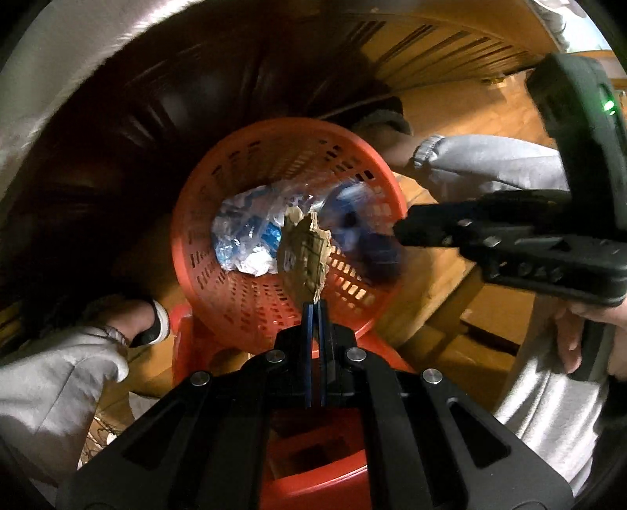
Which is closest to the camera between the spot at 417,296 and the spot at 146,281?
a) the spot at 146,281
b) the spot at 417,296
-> a
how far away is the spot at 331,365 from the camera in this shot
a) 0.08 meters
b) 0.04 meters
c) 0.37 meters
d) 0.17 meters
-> a
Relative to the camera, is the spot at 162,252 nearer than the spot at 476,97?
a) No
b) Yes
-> b
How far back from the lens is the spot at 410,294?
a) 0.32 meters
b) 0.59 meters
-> b
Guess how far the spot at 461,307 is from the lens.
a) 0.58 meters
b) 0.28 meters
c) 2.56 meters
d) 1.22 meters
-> a
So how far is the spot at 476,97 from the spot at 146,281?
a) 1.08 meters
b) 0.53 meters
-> a
